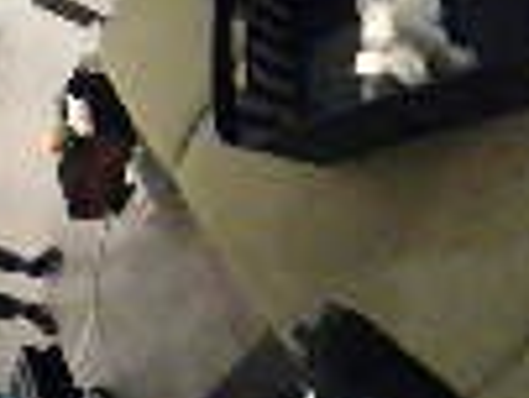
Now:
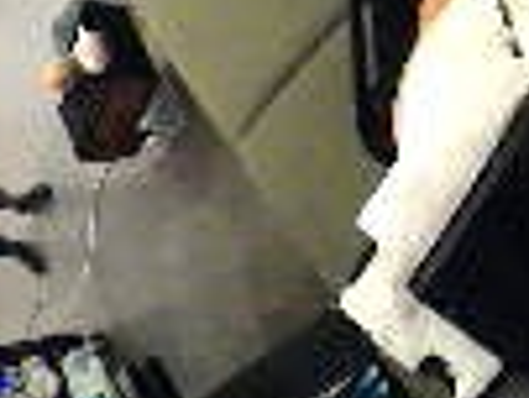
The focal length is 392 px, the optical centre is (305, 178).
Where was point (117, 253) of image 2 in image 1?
[114, 309]
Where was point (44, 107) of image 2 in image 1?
[49, 175]
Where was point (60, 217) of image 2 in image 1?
[67, 280]
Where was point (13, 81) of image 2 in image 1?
[29, 161]
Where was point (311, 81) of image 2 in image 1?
hidden
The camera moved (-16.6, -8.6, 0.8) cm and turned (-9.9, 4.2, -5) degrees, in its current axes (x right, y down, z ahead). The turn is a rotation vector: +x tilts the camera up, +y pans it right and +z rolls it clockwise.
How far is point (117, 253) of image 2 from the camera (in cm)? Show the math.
Same point in image 1: (114, 309)
Lens distortion: too large to triangulate
Depth by eye ≈ 143.7 cm
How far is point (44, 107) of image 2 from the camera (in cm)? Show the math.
Same point in image 1: (49, 175)
Lens distortion: too large to triangulate
Depth by eye ≈ 186.3 cm
